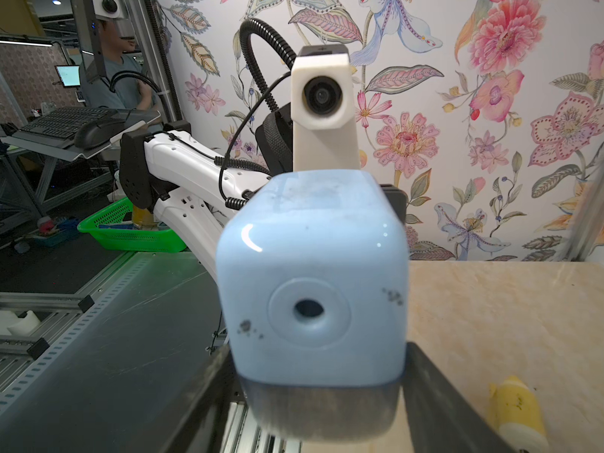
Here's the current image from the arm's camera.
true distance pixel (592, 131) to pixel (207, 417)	86.3 centimetres
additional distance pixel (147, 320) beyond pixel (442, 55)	9.9 centimetres
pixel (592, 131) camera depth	52.9 centimetres
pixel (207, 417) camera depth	7.8 centimetres
